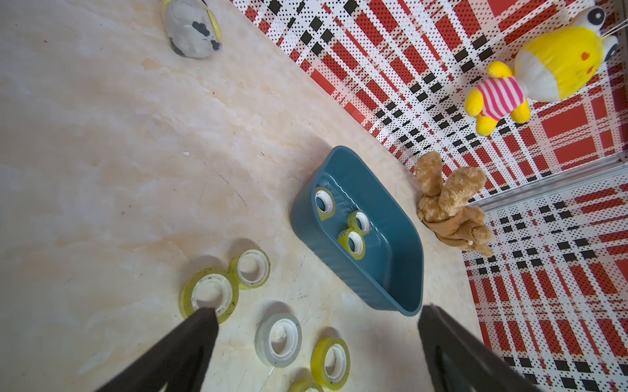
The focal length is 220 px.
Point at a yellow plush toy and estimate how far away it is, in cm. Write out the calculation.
Location: (559, 60)
Edge pixels: (525, 45), (557, 101)
Apparent size = √((557 − 525)² + (101 − 45)²) = 64 px
Physical size ≈ 11.0 cm
Depth = focal length × physical size / apparent size = 220 × 11.0 / 64 = 37.8 cm
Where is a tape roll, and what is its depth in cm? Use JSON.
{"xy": [210, 290], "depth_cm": 21.6}
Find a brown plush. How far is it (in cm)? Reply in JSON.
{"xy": [456, 221], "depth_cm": 54.8}
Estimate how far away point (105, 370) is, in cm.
15.6
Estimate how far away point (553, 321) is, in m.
0.56
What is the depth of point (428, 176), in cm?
56.1
